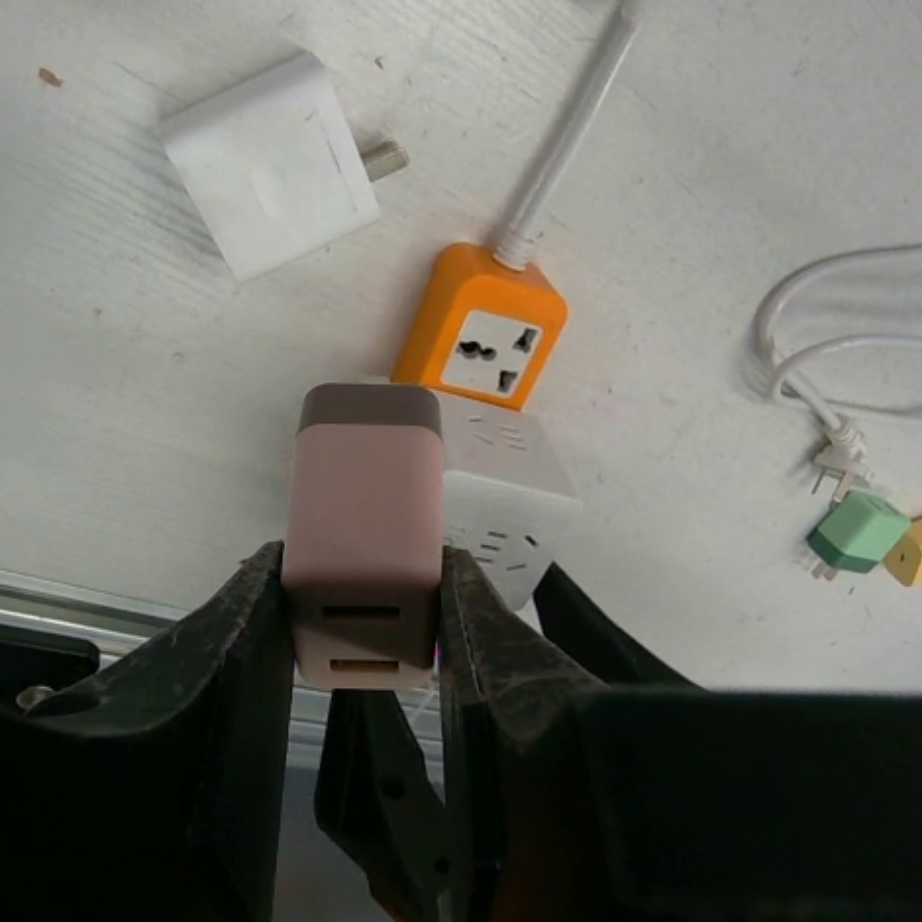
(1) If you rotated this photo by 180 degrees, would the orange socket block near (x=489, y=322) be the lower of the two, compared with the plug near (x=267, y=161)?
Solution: no
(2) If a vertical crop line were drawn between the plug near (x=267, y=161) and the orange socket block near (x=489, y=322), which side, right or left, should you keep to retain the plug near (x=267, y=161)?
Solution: left
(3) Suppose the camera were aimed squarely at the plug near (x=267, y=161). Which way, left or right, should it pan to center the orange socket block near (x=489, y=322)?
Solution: right
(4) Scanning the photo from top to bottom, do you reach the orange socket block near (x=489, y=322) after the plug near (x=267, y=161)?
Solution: yes
